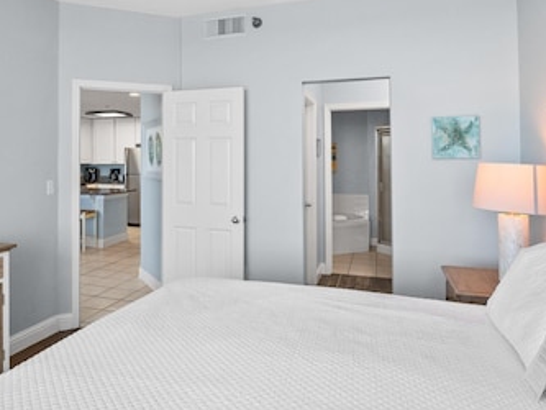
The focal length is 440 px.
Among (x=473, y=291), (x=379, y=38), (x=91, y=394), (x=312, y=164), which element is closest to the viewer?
(x=91, y=394)

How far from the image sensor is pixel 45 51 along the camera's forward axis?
3.20 meters

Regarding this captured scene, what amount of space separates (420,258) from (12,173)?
3.13 meters

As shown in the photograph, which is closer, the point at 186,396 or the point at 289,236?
the point at 186,396

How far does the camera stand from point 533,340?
152cm

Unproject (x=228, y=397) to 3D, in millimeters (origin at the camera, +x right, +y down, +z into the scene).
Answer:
(-135, 536, 1268)

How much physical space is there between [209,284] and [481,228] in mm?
2211

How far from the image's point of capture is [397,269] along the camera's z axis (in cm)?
365

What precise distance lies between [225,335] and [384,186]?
5.79 metres

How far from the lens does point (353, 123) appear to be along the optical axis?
7363 millimetres

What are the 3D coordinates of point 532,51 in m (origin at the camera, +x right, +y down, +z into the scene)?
(1.59, -0.98, 3.07)

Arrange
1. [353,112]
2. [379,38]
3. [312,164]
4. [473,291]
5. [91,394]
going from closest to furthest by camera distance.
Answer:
[91,394] → [473,291] → [379,38] → [312,164] → [353,112]

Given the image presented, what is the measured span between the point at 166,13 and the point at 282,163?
1.68 metres

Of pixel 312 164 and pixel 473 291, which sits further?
pixel 312 164

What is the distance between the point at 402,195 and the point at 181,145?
1844mm

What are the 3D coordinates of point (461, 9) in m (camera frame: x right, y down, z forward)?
(1.34, -1.45, 3.46)

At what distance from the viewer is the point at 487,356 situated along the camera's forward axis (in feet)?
5.36

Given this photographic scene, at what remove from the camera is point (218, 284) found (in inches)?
92.4

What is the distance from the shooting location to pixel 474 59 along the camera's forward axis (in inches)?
137

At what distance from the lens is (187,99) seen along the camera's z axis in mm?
3736

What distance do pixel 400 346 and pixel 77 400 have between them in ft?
3.60

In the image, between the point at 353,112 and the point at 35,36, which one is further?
the point at 353,112

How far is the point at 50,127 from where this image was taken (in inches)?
130
